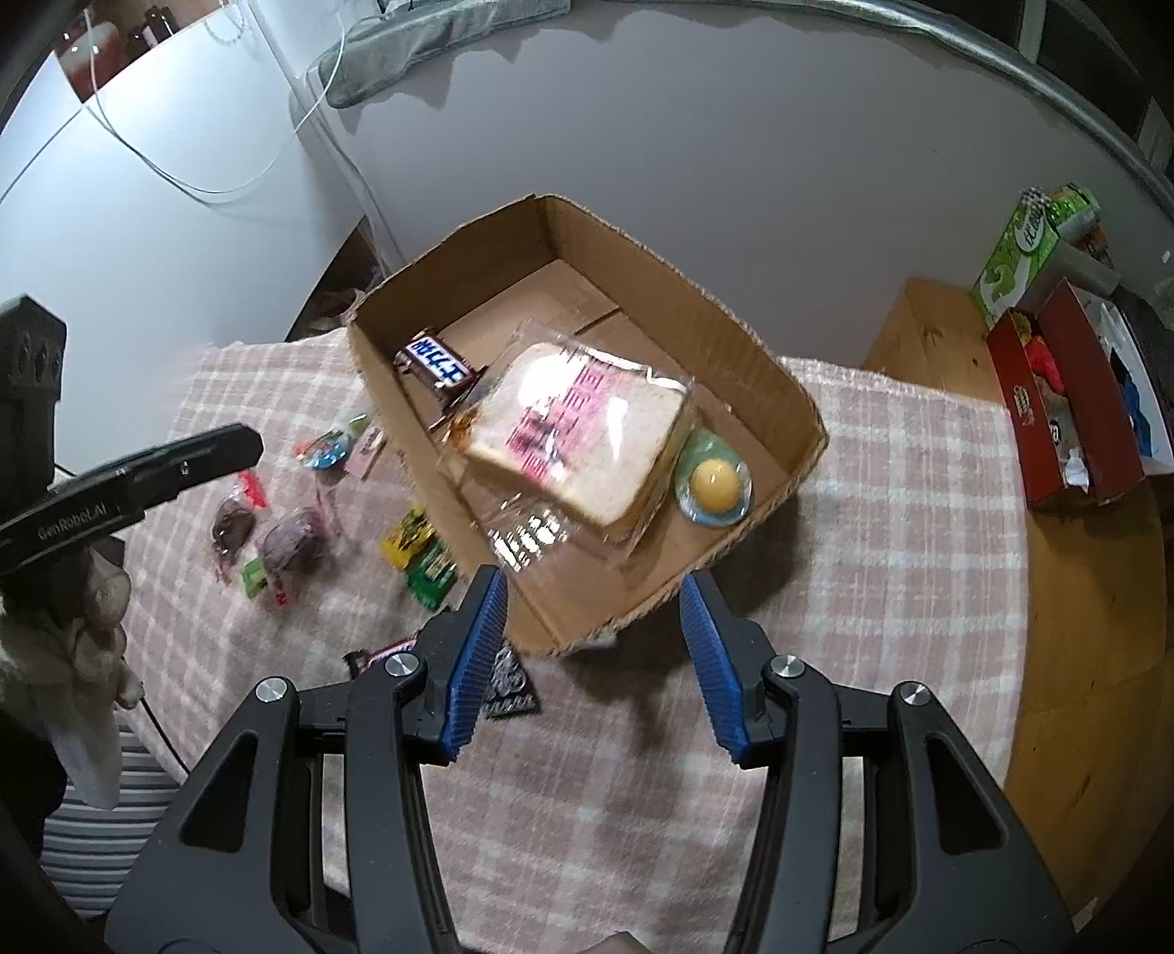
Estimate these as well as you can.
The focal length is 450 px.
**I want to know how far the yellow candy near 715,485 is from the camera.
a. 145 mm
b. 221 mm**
b.

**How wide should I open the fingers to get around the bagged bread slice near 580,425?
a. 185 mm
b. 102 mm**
b.

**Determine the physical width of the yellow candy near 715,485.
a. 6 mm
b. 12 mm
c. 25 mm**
c.

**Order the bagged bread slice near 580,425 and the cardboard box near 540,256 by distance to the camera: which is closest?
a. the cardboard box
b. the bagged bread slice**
b.

